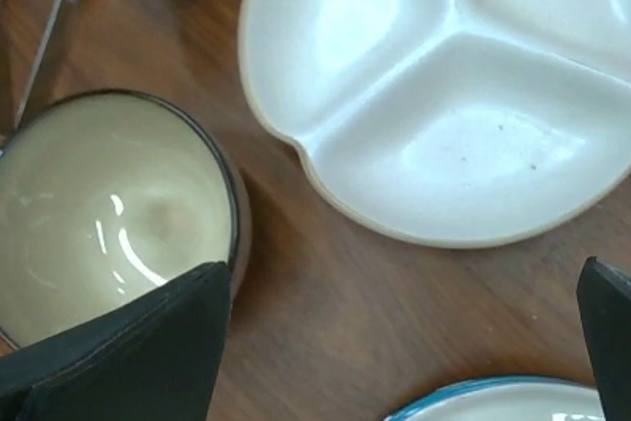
The white divided plate located at <467, 8> is the destination. Which way should the bowl located at <113, 193> be pushed: left or right?
right
For moving the bowl located at <113, 193> to the white divided plate located at <467, 8>, state the direction in the image: up or down.
up
Does a forward translation of 8 centimeters leave the gripper's fingertips short of the point level with the bowl located at <113, 193>?
yes
